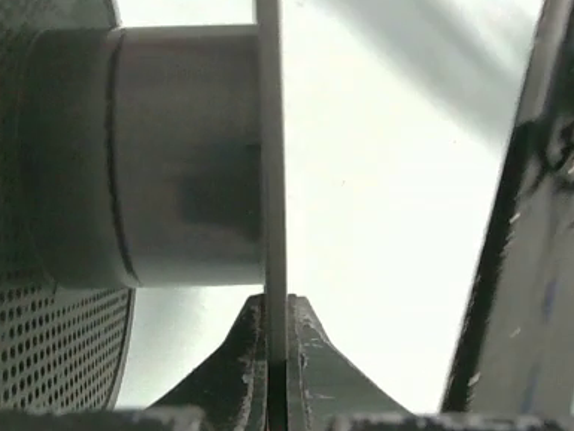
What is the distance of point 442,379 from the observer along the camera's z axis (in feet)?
1.28

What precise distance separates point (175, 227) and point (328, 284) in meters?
0.21

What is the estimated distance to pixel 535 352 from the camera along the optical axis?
1.453 feet

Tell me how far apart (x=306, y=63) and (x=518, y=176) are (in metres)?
0.21

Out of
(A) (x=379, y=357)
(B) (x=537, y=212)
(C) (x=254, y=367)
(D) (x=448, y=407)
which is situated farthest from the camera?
(B) (x=537, y=212)

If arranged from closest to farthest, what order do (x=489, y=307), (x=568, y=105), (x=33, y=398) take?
(x=33, y=398), (x=489, y=307), (x=568, y=105)

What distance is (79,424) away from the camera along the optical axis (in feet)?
0.11

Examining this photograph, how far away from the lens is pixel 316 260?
0.35 meters

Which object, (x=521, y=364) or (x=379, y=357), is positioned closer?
(x=379, y=357)

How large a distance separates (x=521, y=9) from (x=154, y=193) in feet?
1.54

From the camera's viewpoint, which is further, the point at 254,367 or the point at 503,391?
the point at 503,391

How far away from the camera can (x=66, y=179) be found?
144mm

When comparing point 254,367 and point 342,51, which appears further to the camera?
point 342,51

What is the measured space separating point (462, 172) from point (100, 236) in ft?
1.12

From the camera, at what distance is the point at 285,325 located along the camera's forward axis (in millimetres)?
113

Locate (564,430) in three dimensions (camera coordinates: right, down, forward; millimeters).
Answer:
(16, 13, 34)

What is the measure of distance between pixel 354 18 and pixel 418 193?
12.7cm

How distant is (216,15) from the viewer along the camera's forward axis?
34.3 centimetres

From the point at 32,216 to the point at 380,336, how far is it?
26.8 cm

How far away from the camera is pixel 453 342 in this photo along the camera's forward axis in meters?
0.40

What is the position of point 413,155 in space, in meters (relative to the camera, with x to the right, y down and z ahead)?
(0.089, -0.042, 0.411)

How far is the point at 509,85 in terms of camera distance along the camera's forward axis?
1.592 feet

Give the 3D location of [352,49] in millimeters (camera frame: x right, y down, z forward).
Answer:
(44, -111, 396)
